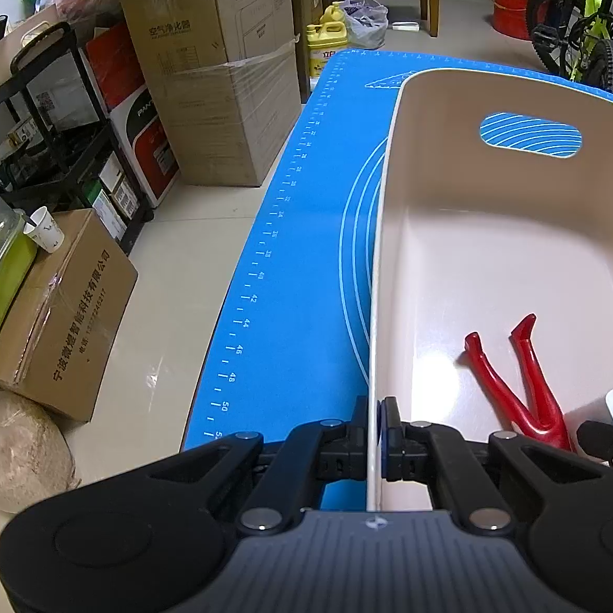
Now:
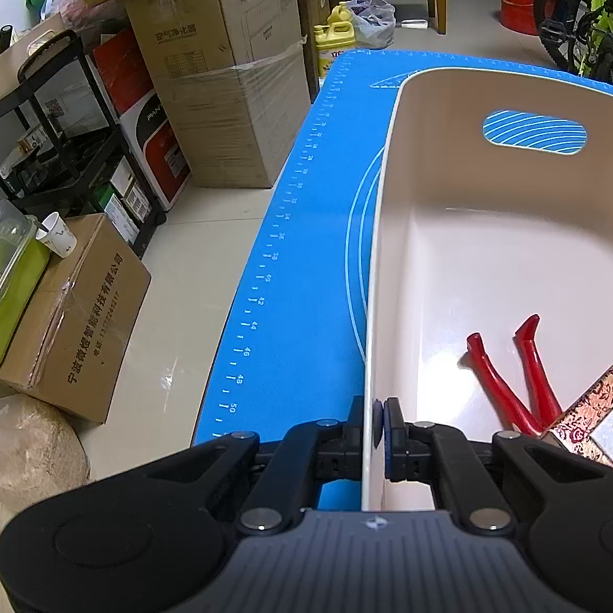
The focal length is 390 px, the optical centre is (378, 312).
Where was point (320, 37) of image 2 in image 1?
[312, 37]
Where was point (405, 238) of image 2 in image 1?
[400, 239]
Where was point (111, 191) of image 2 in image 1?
[100, 186]
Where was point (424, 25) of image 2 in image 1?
[415, 28]
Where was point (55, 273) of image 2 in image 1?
[41, 269]
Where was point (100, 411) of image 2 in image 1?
[85, 409]
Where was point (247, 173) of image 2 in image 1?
[236, 172]
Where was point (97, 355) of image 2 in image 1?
[83, 352]
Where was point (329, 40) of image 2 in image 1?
[321, 40]
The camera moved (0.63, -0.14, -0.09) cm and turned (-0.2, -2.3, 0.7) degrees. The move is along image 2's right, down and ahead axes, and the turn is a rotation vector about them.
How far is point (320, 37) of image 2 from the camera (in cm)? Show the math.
Match in image 1: (312, 37)
Lens distortion: too large to triangulate
Depth by eye ≈ 107.8 cm
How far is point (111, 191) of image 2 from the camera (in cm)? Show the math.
Match in image 1: (100, 186)
Lens distortion: too large to triangulate
Depth by eye ≈ 71.5 cm
